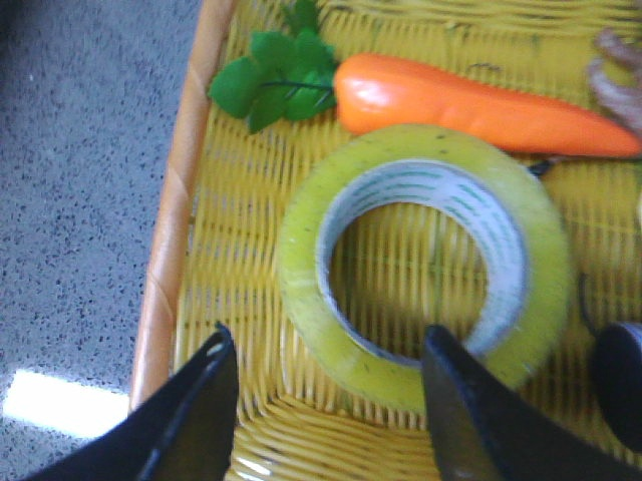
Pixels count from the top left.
<question>Which is nearest the camera out of the yellow basket at (191, 200) and the point at (111, 260)? (Use none if it's out of view.)</question>
<answer>The closer one is the yellow basket at (191, 200).</answer>
<question>Where in the image do you see an orange carrot, and how far from the camera (in m)? (Use none if it's out of view.)</question>
<answer>(482, 106), 0.231 m</answer>
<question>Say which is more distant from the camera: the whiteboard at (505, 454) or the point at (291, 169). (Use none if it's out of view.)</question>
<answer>none</answer>
<question>For this image, is the camera closer to the point at (304, 413) or not, when compared with the point at (18, 312)?</question>
<answer>Yes.</answer>
